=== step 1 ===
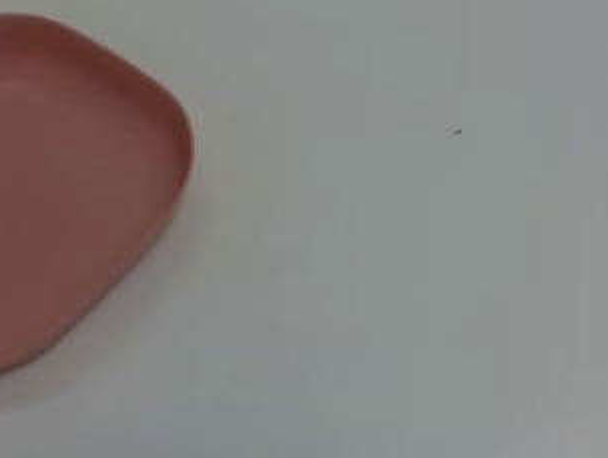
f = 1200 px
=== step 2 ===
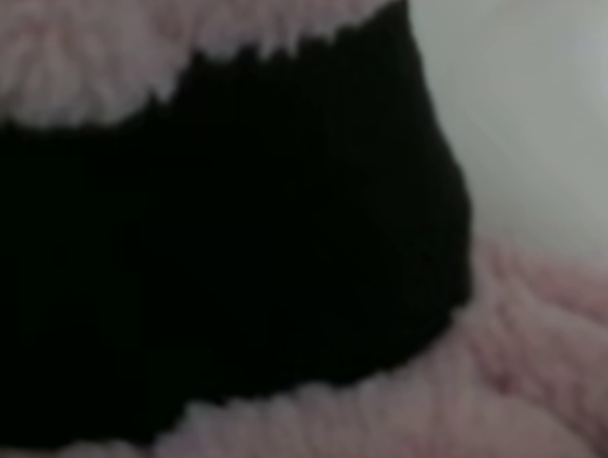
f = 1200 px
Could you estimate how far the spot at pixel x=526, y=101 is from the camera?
14.9 cm.
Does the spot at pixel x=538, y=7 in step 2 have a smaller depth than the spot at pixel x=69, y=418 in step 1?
Yes.
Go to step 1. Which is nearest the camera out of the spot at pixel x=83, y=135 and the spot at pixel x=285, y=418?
The spot at pixel x=285, y=418.
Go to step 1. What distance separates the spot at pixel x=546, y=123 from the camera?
45.9 cm.
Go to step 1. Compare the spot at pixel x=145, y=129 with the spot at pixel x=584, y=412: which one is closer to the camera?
The spot at pixel x=584, y=412.
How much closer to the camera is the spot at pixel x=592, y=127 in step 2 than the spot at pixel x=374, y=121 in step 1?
31.7 cm.
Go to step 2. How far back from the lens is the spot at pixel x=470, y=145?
14.9 cm.
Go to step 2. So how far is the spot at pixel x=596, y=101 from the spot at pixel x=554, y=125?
0.6 cm.
